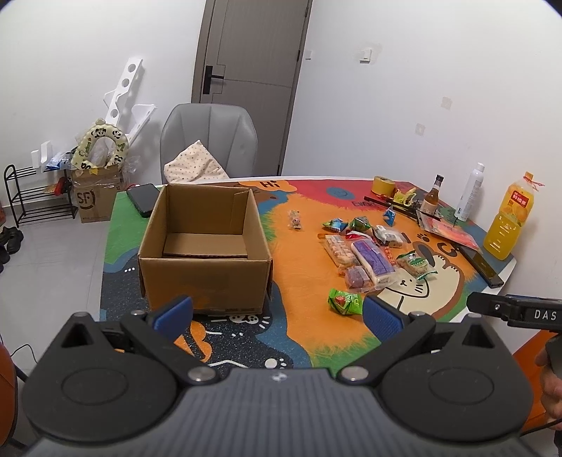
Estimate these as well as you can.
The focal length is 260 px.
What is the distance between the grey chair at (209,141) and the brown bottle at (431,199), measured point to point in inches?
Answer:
40.2 inches
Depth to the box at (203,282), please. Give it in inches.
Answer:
11.5 inches
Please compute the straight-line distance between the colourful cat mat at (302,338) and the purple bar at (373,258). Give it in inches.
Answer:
8.4 inches
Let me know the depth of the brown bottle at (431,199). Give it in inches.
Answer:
29.1 inches
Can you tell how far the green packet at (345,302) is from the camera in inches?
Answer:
14.3 inches
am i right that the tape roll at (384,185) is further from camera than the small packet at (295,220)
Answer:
Yes
